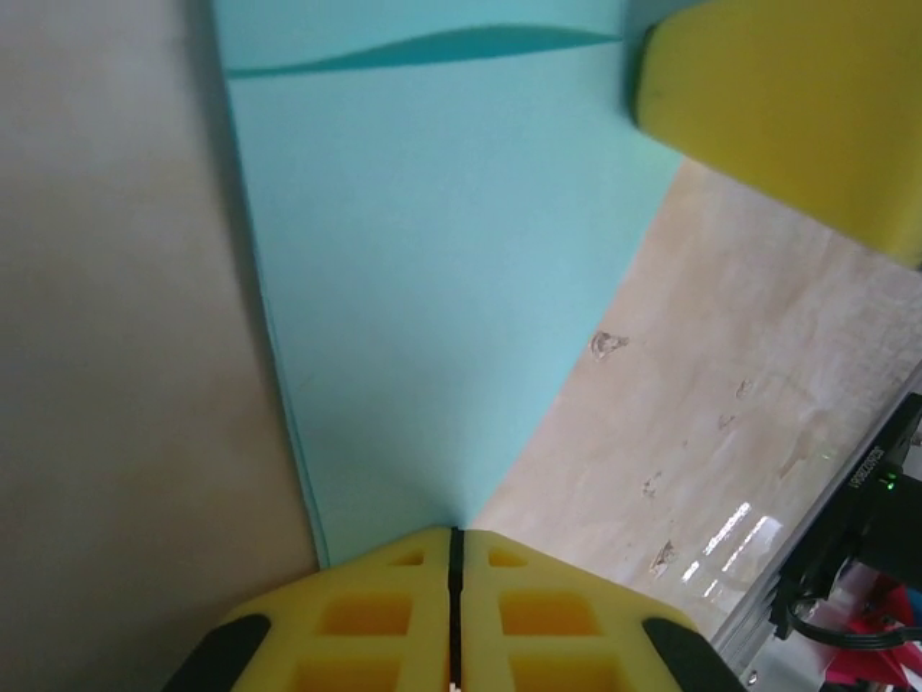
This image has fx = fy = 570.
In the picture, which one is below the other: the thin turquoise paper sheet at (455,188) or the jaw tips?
The jaw tips
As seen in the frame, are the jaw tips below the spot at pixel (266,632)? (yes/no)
No
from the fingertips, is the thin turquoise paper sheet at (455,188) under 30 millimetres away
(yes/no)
No
